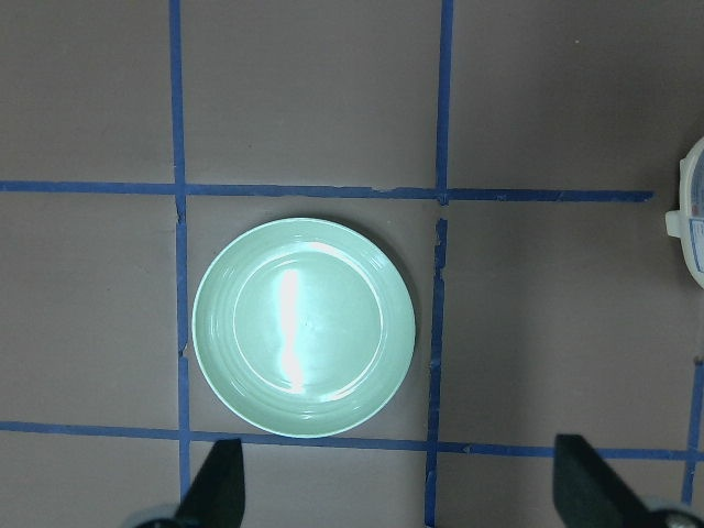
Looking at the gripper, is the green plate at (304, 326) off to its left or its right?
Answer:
Left.
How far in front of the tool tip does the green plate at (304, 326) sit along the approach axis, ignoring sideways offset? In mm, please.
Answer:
321 millimetres.
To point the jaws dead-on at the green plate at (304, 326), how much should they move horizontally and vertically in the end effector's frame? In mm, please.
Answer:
Left: 61 millimetres and down: 34 millimetres.
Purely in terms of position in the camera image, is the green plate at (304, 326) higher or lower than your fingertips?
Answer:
Higher.
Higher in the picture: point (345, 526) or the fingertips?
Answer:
The fingertips.
